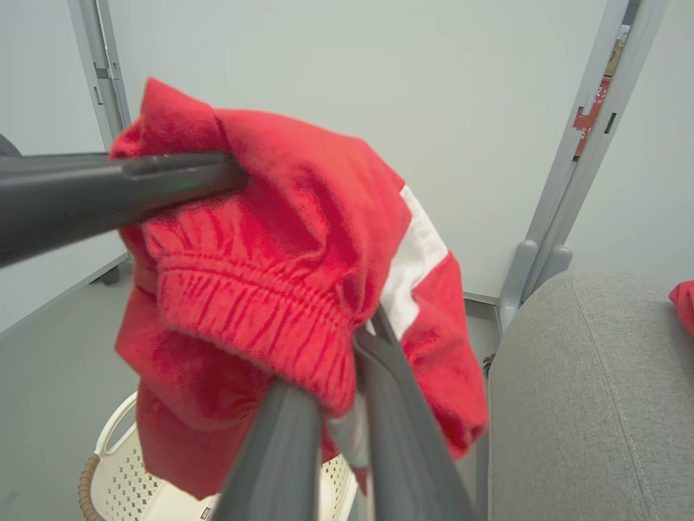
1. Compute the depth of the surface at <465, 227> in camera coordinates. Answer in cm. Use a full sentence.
In camera coordinates, the surface at <465, 227> has a depth of 77.5 centimetres.
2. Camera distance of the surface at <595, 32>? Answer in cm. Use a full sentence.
The z-distance from the camera to the surface at <595, 32> is 56.8 centimetres.
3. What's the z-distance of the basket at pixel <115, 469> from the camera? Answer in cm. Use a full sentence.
The basket at pixel <115, 469> is at a depth of 41.5 centimetres.
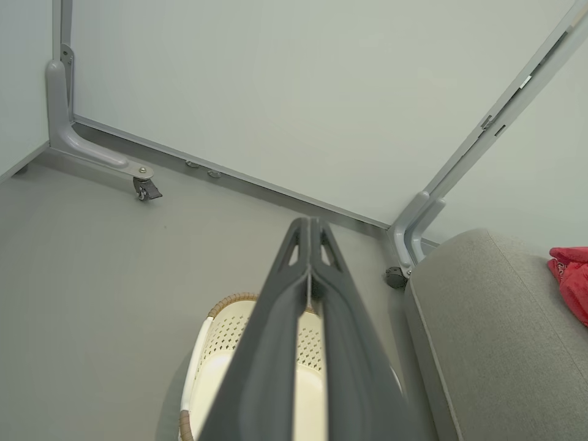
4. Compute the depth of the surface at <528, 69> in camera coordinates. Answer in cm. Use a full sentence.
In camera coordinates, the surface at <528, 69> has a depth of 67.0 centimetres.
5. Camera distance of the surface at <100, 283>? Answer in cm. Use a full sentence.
The z-distance from the camera to the surface at <100, 283> is 54.9 centimetres.
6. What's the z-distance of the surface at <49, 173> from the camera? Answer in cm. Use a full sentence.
The surface at <49, 173> is at a depth of 66.5 centimetres.
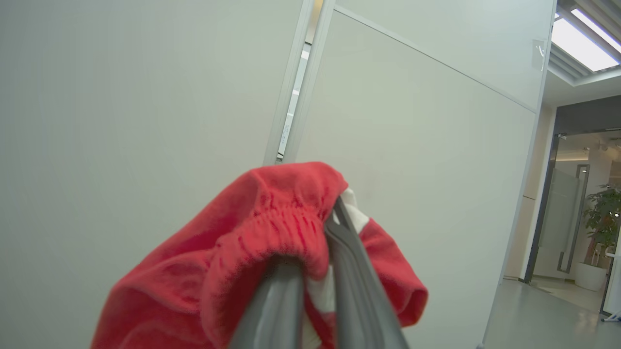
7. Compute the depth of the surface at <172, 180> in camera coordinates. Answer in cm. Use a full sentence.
In camera coordinates, the surface at <172, 180> has a depth of 60.6 centimetres.
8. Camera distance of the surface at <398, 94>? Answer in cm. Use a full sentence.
The z-distance from the camera to the surface at <398, 94> is 76.8 centimetres.
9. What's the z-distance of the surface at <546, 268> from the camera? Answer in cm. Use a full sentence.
The surface at <546, 268> is at a depth of 310.4 centimetres.
